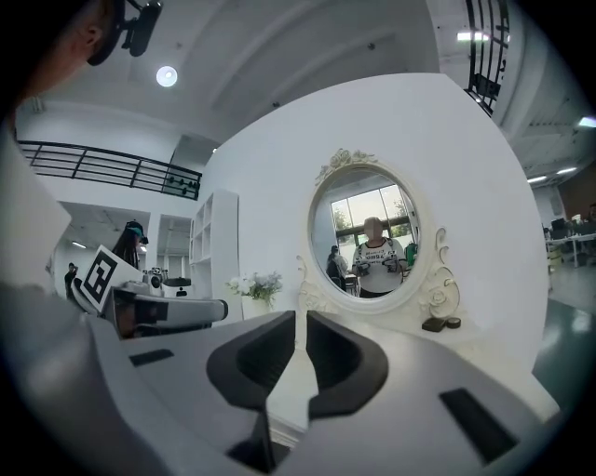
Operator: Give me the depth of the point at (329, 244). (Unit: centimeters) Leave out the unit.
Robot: 62.4
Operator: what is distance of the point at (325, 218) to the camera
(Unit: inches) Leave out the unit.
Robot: 25.5
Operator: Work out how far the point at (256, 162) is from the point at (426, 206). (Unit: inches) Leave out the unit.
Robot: 50.1
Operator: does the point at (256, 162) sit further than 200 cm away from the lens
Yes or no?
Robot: No
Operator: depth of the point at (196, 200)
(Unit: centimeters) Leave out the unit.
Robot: 298.6
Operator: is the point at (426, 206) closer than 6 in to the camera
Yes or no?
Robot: No
